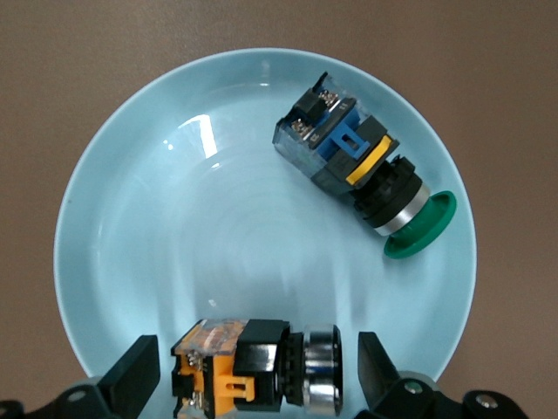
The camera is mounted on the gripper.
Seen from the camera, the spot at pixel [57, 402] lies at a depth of 101 millimeters.
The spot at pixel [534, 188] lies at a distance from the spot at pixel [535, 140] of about 25 millimeters.
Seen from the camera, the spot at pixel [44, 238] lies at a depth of 161 millimeters.
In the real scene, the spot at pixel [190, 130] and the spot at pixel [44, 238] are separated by 87 millimeters, point to point.
